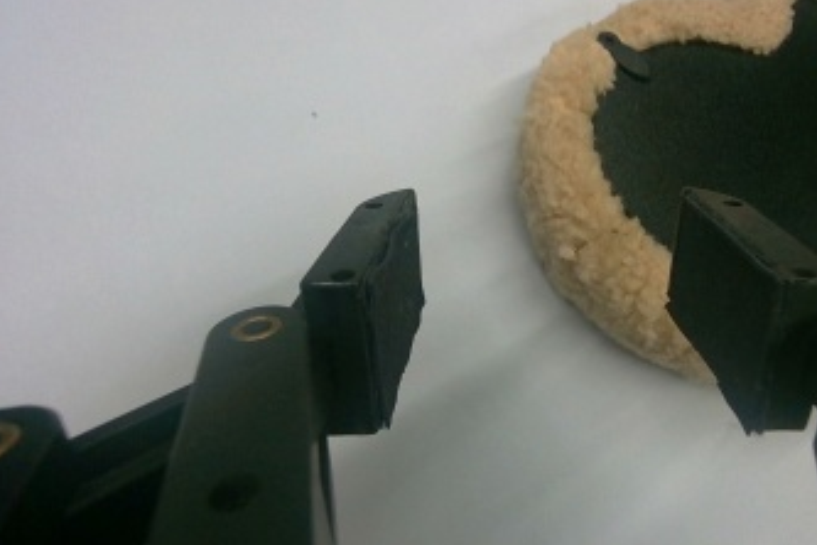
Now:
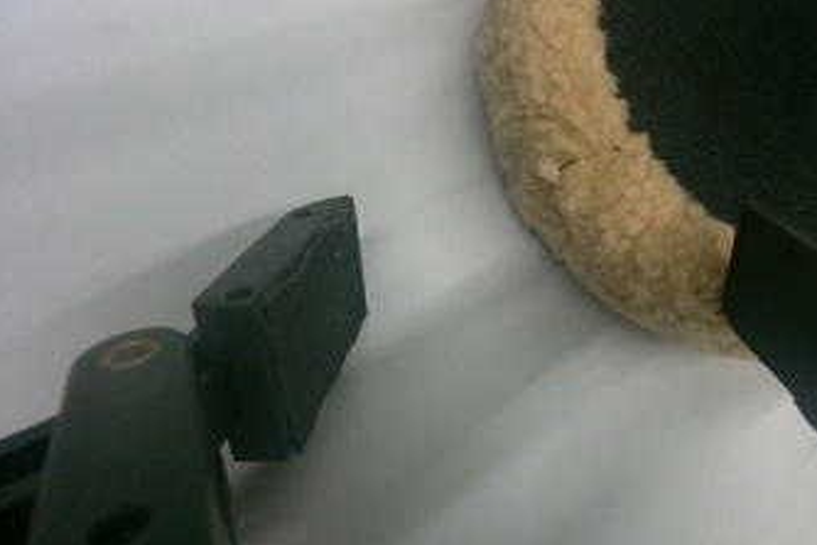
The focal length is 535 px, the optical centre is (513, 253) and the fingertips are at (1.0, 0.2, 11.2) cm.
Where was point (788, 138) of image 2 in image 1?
[767, 205]
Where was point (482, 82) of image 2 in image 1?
[519, 199]
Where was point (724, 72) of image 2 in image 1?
[703, 164]
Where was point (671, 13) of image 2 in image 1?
[653, 129]
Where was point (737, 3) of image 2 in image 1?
[708, 112]
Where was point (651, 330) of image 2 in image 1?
[672, 369]
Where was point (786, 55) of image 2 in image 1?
[757, 142]
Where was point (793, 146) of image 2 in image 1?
[772, 210]
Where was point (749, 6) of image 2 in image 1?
[719, 112]
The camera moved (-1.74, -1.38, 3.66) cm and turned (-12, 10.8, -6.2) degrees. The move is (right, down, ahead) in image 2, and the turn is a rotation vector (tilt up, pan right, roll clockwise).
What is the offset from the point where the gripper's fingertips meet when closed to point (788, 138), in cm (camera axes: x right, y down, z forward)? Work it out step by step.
Match in image 1: (767, 205)
Lens distortion: small
Corrected for the turn = (767, 205) rotated by (12, -10.8, 6.2) degrees = (668, 118)
Parallax in x = 668 - 788 = -120 px
Pixels from centre = 668 - 513 = 155 px
Depth = (focal length * move right - pixels from centre * move ahead) / parallax = (535 * (-1.74) - 155 * 3.66) / (-120) = (-930.9 - 567.3) / (-120) = -1498.2 / (-120) = 12.5 cm
Right of the camera = (x - centre x) * depth / focal length = (788 - 513) * 12.5 / 535 = 6.4 cm
Down from the camera = (y - centre y) * depth / focal length = (138 - 253) * 12.5 / 535 = -2.7 cm
From the fingertips = (right, down, depth) - fingertips = (6.4, -2.7, 12.5) - (1.0, 0.2, 11.2) = (5.4, -2.9, 1.3) cm
Between the fingers? no
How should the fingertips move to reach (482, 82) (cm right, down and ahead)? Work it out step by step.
Match in image 1: (519, 199)
Lens distortion: small
Corrected for the turn = (519, 199) rotated by (12, -10.8, 6.2) degrees = (427, 75)
Parallax in x = 427 - 482 = -55 px
Pixels from centre = 427 - 513 = -86 px
Depth = (focal length * move right - pixels from centre * move ahead) / parallax = (535 * (-1.74) - (-86) * 3.66) / (-55) = (-930.9 - (-314.76)) / (-55) = -616.14 / (-55) = 11.2 cm
Right of the camera = (x - centre x) * depth / focal length = (482 - 513) * 11.2 / 535 = -0.6 cm
Down from the camera = (y - centre y) * depth / focal length = (82 - 253) * 11.2 / 535 = -3.6 cm
From the fingertips = (right, down, depth) - fingertips = (-0.6, -3.6, 11.2) - (1.0, 0.2, 11.2) = (-1.6, -3.8, 0.0) cm
Between the fingers? no
